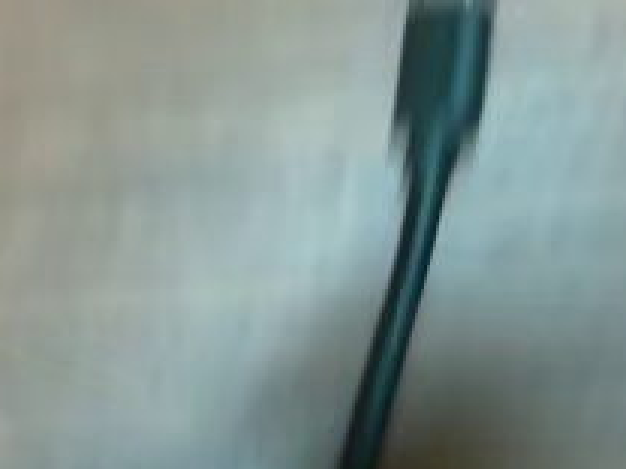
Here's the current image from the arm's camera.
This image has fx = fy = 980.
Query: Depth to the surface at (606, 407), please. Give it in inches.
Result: It's about 5.0 inches away.
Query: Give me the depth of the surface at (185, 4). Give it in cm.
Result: About 14.1 centimetres from the camera.
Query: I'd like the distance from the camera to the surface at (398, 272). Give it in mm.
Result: Maybe 132 millimetres.
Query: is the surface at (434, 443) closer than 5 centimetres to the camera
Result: No
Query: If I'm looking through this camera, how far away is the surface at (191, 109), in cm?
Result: Maybe 13.8 centimetres.
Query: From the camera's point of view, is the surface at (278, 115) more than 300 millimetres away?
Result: No
